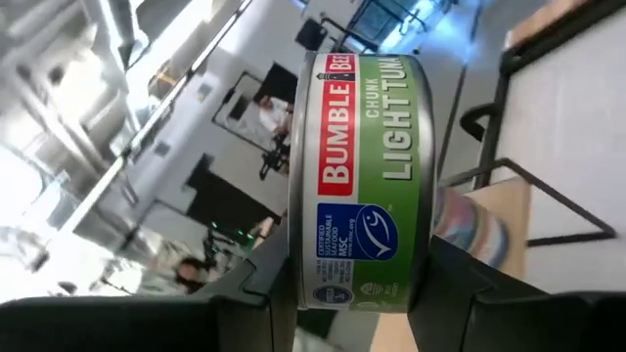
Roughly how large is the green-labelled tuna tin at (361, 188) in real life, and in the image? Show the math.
Actual size ≈ 6.9 cm
Endpoints: (356, 309), (368, 55)
Size in the image = √((368 - 356)² + (309 - 55)²) = 254 px
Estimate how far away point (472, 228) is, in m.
0.293
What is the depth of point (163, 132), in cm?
351.5
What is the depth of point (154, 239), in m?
3.503
